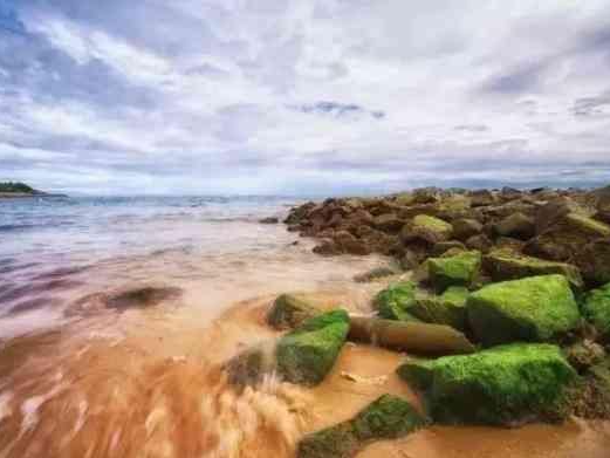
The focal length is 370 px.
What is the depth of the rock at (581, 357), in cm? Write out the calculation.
Opposite edges: (568, 361), (603, 347)
Actual span ~ 25.8 cm
Span in pixels = sqrt((603 - 568)**2 + (361 - 347)**2) = 38 px
Distance = focal length * actual span / span in pixels = 370 * 25.8 / 38 = 251.2 cm
